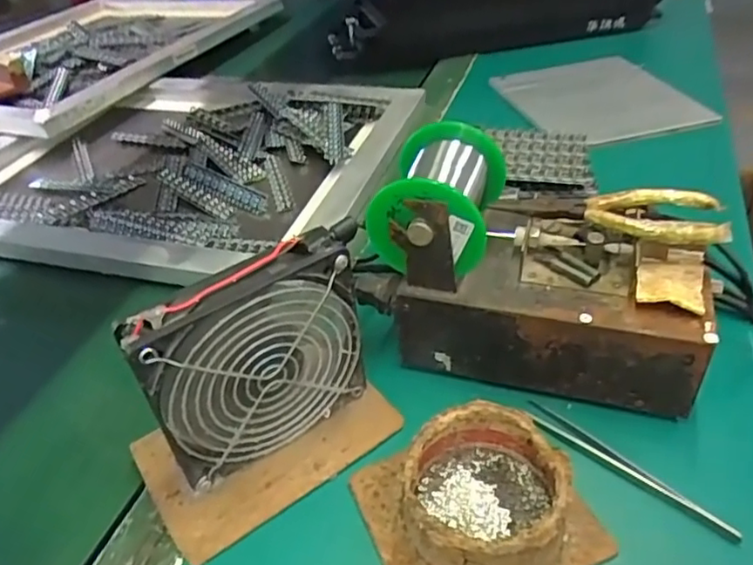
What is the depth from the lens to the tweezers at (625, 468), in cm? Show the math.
Edges: (531, 404), (743, 538)
True size across the line of sight ~ 14.0 cm
Size in pixels = sqrt((743 - 531)**2 + (538 - 404)**2) = 251 px
Focal length ~ 620 px
Distance = focal length * true size / size in pixels = 620 * 14.0 / 251 = 34.6 cm
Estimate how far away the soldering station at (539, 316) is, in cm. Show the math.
Edges: (395, 302), (713, 302)
True size across the line of sight ~ 19.7 cm
Size in pixels = 713 - 395 = 318 px
Distance = focal length * true size / size in pixels = 620 * 19.7 / 318 = 38.4 cm
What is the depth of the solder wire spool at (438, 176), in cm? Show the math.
Edges: (457, 121), (457, 278)
True size across the line of sight ~ 9.6 cm
Size in pixels = 278 - 121 = 157 px
Distance = focal length * true size / size in pixels = 620 * 9.6 / 157 = 37.9 cm
